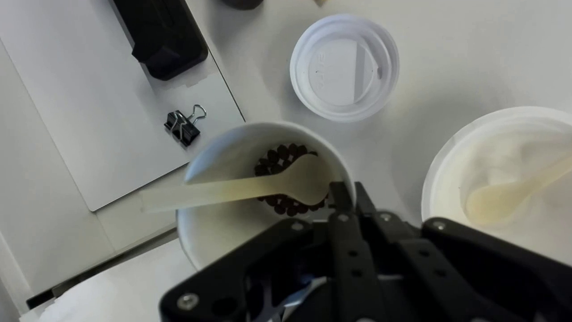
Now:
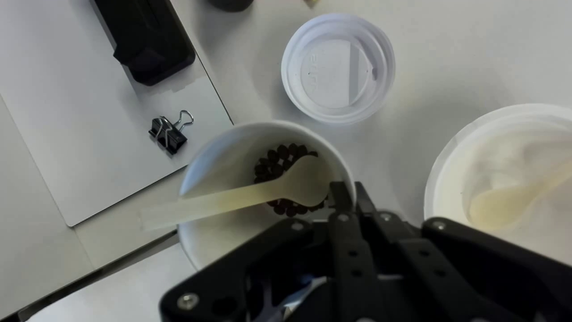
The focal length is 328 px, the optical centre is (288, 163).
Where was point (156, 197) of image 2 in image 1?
[171, 186]
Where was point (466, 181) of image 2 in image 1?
[465, 177]
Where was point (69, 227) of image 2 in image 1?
[91, 212]
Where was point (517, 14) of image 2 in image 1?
[522, 15]
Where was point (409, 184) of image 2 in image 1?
[409, 179]
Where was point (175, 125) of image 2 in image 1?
[189, 118]
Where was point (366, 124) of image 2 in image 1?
[370, 121]
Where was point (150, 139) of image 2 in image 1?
[165, 131]
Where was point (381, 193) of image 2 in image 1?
[383, 187]
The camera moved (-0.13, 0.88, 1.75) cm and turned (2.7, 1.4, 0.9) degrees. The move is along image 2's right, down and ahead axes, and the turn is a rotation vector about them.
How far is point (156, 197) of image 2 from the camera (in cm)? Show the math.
Match in image 1: (171, 186)
Lens distortion: small
Corrected for the turn = (171, 186) rotated by (-2.7, -1.4, -0.9) degrees = (162, 204)
Shift in y = 204 - 197 = 7 px, too small to triangulate
Estimated depth ≈ 32.6 cm
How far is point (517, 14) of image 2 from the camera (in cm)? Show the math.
Match in image 1: (522, 15)
Lens distortion: small
Corrected for the turn = (522, 15) rotated by (-2.7, -1.4, -0.9) degrees = (504, 32)
Shift in y = 32 - 14 = 18 px
Pixels from centre = 32 - 163 = -131 px
Depth = (focal length * move down - pixels from centre * move ahead) / shift = (328 * 0.88 - (-131) * 1.75) / 18 = (288.64 - (-229.25)) / 18 = 517.89 / 18 = 28.8 cm
